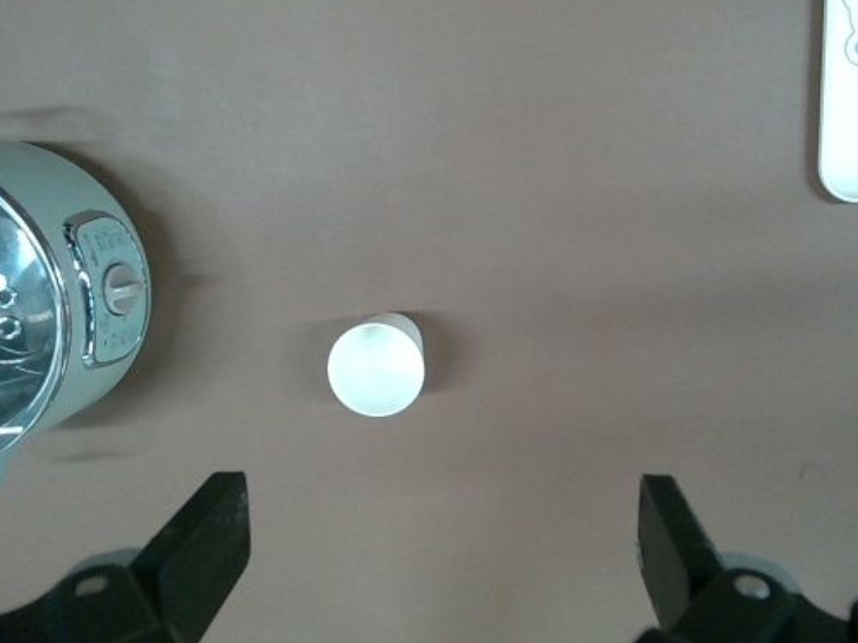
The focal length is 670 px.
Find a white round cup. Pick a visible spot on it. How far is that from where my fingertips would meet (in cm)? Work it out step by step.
Where the fingertips would meet: at (444, 510), depth ≈ 16.4 cm
White round cup: at (374, 362), depth ≈ 51.7 cm
Ahead = object depth − fingertip depth = 51.7 − 16.4 = 35.3 cm
Right of the fingertips ≈ -7.6 cm
Down from the fingertips ≈ 1.8 cm
Distance = √(ahead² + right² + down²) = √(35.3² + (-7.6)² + 1.8²) = 36.2 cm
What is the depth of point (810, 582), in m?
0.64
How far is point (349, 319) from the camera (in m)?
0.61
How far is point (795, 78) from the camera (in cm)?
57.3
